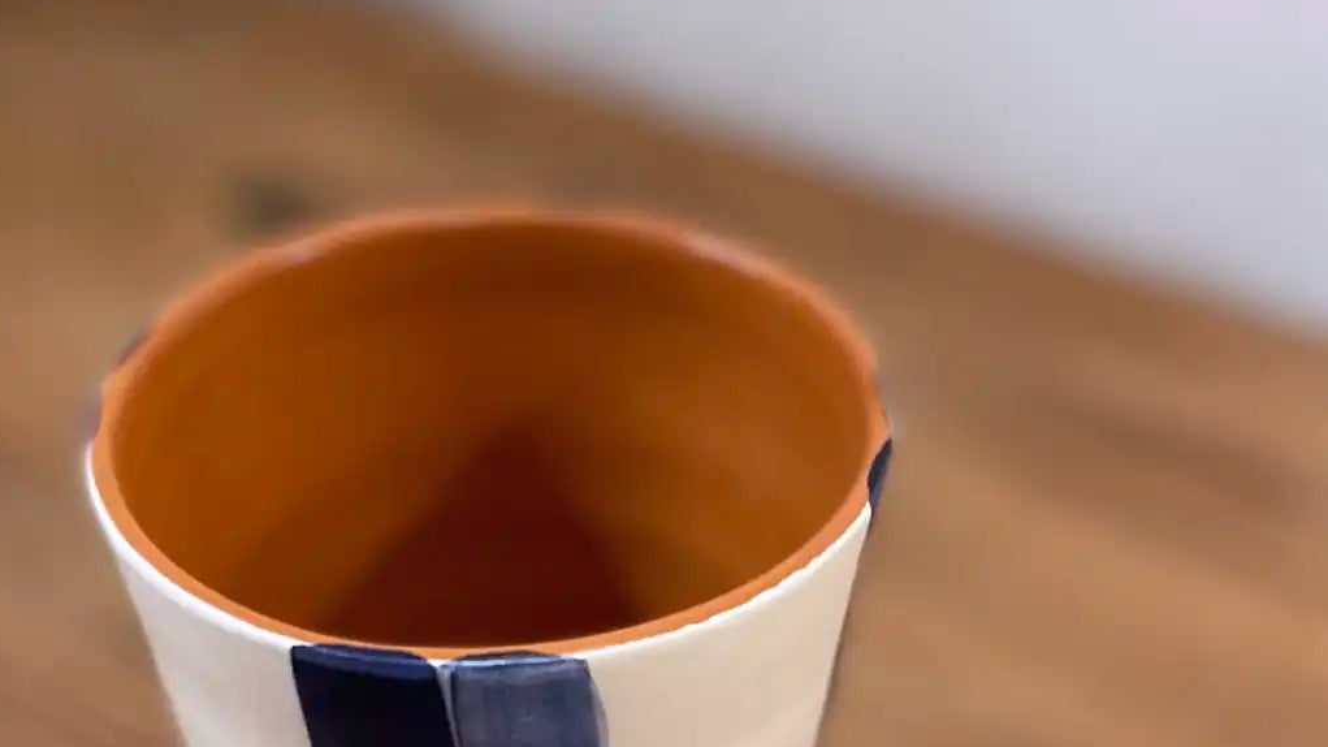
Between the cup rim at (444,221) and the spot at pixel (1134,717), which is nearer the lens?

the cup rim at (444,221)

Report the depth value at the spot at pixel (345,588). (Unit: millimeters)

around 388 mm

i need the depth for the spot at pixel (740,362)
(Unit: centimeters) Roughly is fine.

around 36 cm

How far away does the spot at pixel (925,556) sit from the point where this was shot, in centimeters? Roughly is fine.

around 48 cm

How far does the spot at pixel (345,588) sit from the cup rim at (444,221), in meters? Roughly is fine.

around 0.05 m

